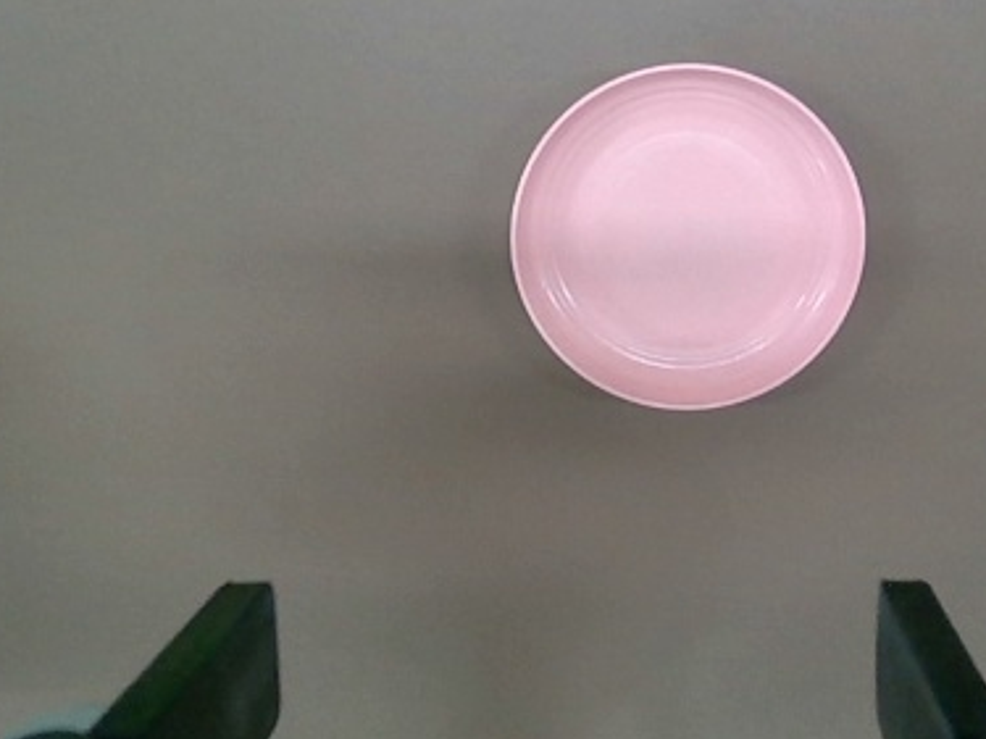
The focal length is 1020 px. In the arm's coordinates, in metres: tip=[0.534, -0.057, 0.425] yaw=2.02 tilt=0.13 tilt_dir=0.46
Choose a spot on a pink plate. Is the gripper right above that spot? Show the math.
Pink plate: pixel (684, 240)
Going straight down, the gripper lands at: (624, 164)
Offset right in the picture: about 0.034 m
Offset up in the picture: about -0.045 m
Picture right, in the arm's axes = (cos(yaw), sin(yaw)) = (cos(2.02), sin(2.02)) = (-0.434, 0.901)
Picture up, in the arm's axes = (-sin(yaw), cos(yaw)) = (-0.901, -0.434)
Move = offset right * picture right + offset up * picture up = 0.034 * (-0.434, 0.901) + (-0.045) * (-0.901, -0.434) = (0.026, 0.050) m
Target = tip + move = (0.534, -0.057) + (0.026, 0.050) = (0.560, -0.007) m
Length of the move = sqrt(0.026^2 + 0.050^2) = 0.056 m
Lined up (within 0.02 m)? 0.056 >= 0.02, so no
